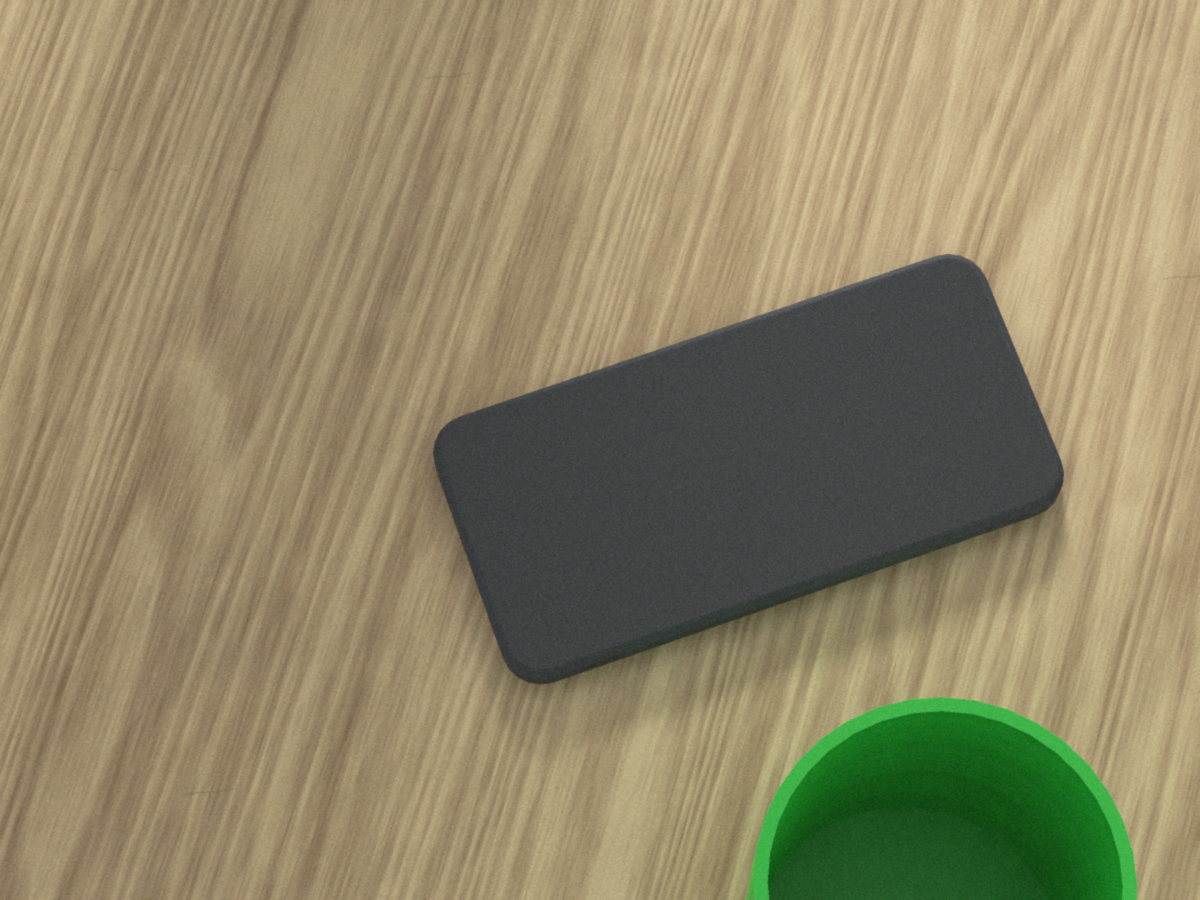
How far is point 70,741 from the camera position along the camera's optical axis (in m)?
0.859

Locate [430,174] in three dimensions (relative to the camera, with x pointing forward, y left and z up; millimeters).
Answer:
(902, 42, 69)

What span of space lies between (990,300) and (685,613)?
0.109m

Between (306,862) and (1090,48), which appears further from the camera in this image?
(1090,48)

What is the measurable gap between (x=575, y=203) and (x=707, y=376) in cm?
5.9

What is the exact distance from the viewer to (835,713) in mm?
861

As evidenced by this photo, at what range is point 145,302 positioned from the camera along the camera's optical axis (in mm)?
892

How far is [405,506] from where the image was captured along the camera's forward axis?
0.876 metres

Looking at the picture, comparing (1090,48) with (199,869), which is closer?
(199,869)

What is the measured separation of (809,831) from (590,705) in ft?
0.207

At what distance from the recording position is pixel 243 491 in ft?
2.878

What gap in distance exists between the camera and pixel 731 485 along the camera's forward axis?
0.869 meters

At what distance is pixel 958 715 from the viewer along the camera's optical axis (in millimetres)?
756

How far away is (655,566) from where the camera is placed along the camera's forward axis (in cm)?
86.3

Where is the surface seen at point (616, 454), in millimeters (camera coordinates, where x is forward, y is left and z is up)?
(871, -4, -1)

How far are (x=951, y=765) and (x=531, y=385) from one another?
0.502 ft

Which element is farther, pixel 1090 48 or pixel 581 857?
pixel 1090 48

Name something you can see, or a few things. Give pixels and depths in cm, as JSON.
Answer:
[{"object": "phone", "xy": [746, 468], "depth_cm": 87.0}]
